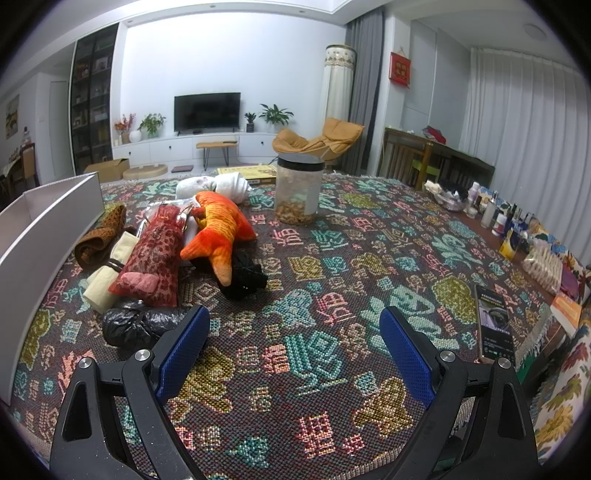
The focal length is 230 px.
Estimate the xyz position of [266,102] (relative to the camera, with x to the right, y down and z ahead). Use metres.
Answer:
(-0.336, -1.836, 2.523)

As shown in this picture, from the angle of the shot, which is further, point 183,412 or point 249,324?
point 249,324

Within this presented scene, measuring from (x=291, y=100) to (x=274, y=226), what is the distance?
283.5 centimetres

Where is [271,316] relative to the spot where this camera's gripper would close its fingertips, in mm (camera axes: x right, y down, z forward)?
(-24, 42, 110)

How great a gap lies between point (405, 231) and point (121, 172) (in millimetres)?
3027

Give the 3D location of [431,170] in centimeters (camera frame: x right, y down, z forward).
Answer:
(142.0, -76.0, 193.1)

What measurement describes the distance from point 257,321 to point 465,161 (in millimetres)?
3420

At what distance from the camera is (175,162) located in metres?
2.51

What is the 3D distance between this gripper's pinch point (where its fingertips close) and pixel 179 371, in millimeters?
75

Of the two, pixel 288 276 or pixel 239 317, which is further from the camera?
pixel 288 276

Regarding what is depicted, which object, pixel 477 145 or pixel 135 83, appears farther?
pixel 477 145

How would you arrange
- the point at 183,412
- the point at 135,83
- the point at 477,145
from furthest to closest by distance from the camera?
the point at 477,145 → the point at 135,83 → the point at 183,412

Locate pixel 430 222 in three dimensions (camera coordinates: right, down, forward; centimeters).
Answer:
(34.9, -5.6, 50.0)

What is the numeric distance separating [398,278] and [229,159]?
277.2cm

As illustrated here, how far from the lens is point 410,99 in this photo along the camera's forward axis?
205.8cm

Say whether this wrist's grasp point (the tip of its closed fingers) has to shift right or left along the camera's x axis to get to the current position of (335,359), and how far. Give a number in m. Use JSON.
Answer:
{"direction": "right", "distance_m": 0.041}

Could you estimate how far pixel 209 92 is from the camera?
7.500 feet

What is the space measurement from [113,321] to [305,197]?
343 mm

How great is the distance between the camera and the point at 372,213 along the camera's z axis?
499 millimetres

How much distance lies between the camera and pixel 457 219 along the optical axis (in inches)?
22.00

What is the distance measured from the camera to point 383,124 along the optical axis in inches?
85.83

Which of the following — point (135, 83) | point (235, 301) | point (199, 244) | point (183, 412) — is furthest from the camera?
point (135, 83)

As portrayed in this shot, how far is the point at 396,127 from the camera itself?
219.4 cm

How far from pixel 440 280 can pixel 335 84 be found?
9.362 feet

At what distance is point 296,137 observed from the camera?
226.2cm

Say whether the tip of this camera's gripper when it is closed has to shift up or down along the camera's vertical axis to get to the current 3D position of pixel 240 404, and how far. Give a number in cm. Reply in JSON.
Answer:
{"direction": "down", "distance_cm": 9.5}

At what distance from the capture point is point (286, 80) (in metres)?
2.40
